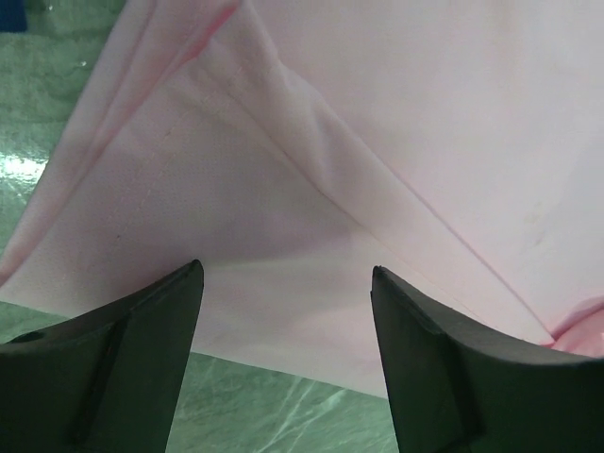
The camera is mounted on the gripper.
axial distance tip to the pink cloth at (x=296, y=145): 38 mm.
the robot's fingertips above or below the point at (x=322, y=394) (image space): Above.
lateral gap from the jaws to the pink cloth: 4 mm right.
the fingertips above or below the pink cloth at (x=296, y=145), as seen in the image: Below.
